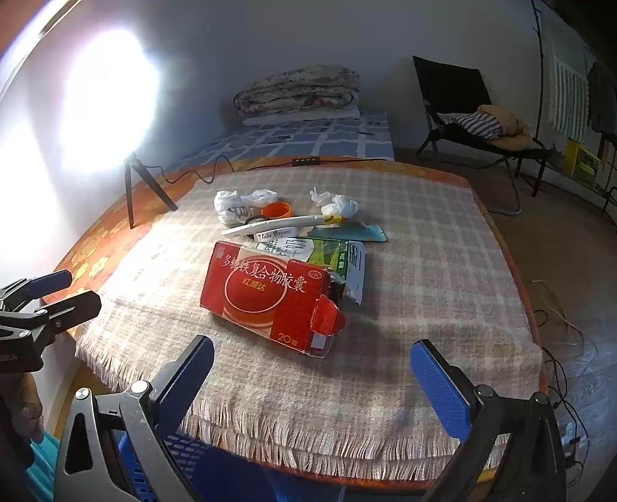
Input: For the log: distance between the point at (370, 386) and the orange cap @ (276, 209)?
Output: 29.3 cm
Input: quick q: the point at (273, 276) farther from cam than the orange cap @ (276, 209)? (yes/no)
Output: No
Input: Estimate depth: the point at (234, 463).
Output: 15.1 cm
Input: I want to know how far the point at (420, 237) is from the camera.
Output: 32.4 cm
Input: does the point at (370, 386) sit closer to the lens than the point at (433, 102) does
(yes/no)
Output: Yes
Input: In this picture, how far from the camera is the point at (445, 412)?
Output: 6.3 cm
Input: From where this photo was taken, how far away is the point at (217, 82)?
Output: 106.7 cm
